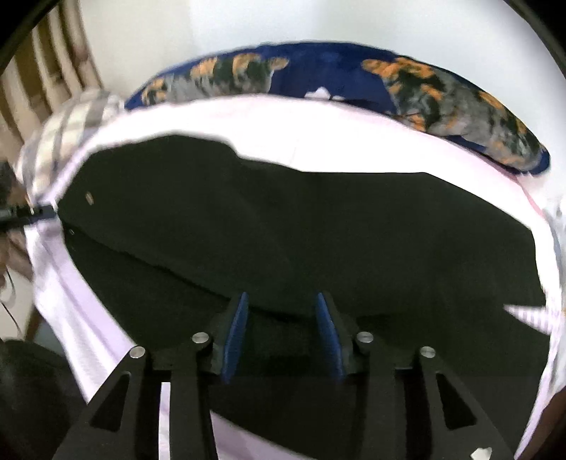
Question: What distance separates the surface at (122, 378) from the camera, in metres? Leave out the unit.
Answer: 0.05

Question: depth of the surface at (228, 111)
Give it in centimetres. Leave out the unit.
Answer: 36

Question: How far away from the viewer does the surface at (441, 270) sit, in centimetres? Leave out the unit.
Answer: 16

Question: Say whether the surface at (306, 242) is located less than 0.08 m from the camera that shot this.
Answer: no

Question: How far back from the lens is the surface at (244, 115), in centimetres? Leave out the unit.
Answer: 35

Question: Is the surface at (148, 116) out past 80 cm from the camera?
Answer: no

